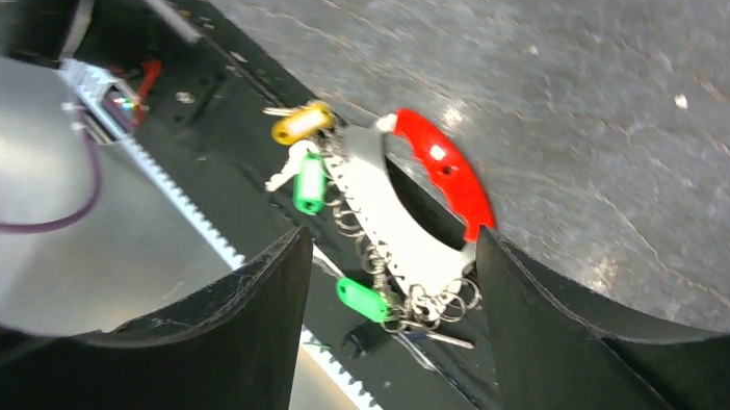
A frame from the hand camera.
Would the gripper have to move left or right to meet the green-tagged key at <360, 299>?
left

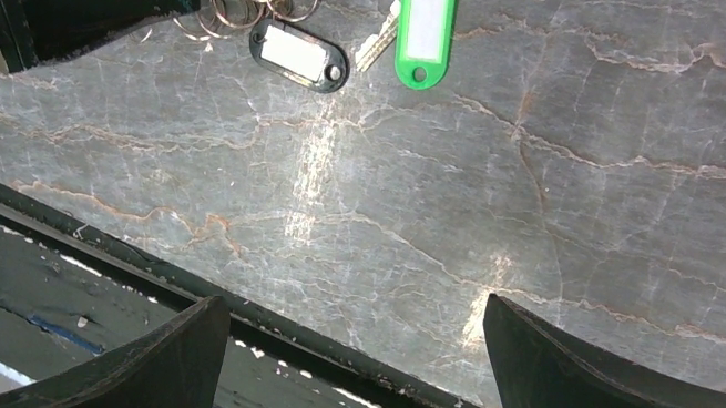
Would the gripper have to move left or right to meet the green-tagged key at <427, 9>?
right

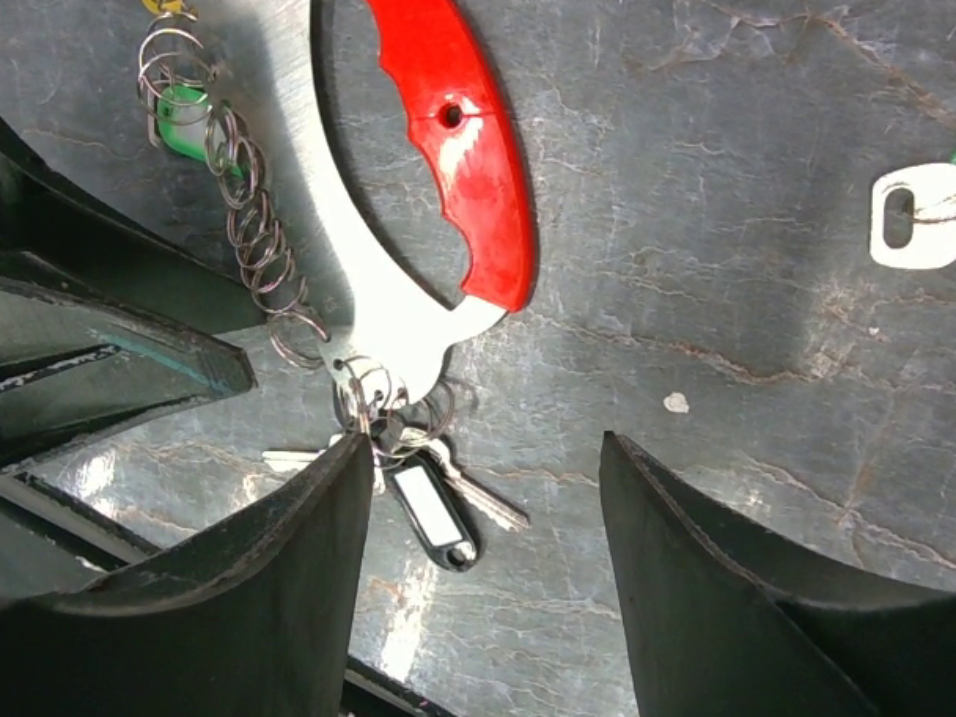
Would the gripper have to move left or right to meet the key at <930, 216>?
right

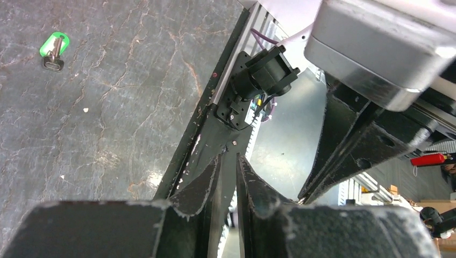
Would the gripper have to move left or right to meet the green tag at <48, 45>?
left

